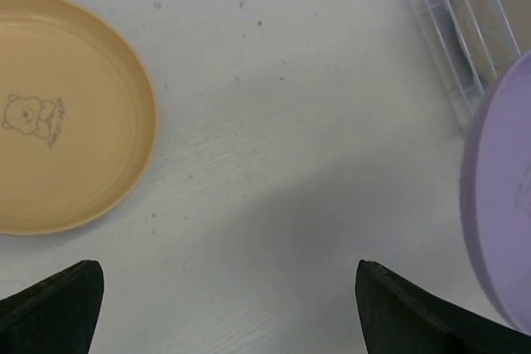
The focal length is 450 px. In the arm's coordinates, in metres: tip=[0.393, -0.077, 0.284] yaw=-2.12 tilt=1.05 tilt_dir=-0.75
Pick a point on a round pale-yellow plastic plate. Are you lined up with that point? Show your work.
Round pale-yellow plastic plate: at (14, 105)
Going straight down, the gripper lands at: (138, 278)
Offset right in the image ≈ -0.106 m
Offset up in the image ≈ 0.139 m
Image right, in the arm's axes = (cos(yaw), sin(yaw)) = (cos(-2.12), sin(-2.12)) = (-0.522, -0.853)
Image up, in the arm's axes = (-sin(yaw), cos(yaw)) = (0.853, -0.522)
Move = offset right · image right + offset up · image up = -0.106 · (-0.522, -0.853) + 0.139 · (0.853, -0.522) = (0.174, 0.018) m
Target = tip + move = (0.393, -0.077) + (0.174, 0.018) = (0.567, -0.059) m
Length of the move = √(0.174² + 0.018²) = 0.175 m
Lined up (within 0.02 m)? 0.175 ≥ 0.02, so no
